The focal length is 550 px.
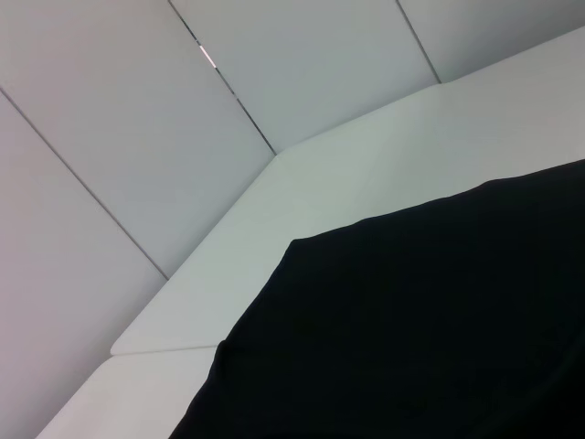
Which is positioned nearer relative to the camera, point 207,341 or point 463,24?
point 207,341

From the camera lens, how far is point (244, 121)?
1.225 meters

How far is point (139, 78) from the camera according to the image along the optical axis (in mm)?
1039

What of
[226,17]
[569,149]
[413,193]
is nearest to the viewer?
[569,149]

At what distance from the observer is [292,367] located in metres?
0.532

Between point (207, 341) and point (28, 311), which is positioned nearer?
point (207, 341)

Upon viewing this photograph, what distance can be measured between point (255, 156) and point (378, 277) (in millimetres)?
712

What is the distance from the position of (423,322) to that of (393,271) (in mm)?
101

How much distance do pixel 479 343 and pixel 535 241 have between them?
118 millimetres

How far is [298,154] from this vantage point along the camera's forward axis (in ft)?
3.854

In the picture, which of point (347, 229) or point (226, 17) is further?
point (226, 17)

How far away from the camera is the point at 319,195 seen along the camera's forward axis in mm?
895

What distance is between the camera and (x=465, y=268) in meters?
0.506

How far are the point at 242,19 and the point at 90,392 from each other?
0.725 m

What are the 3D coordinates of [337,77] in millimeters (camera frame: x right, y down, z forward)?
(78, -282, 1088)

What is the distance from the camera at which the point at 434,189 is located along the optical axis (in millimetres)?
674

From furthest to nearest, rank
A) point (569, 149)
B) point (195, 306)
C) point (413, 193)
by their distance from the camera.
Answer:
point (195, 306) → point (413, 193) → point (569, 149)

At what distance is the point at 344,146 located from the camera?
3.383 ft

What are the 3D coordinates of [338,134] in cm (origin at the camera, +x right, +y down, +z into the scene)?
(8.2, -17.4, 111.5)

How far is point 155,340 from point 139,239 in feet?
0.831

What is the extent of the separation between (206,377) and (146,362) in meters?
0.167

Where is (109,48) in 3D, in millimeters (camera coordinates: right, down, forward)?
(-338, -310, 1001)

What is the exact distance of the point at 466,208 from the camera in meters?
0.592
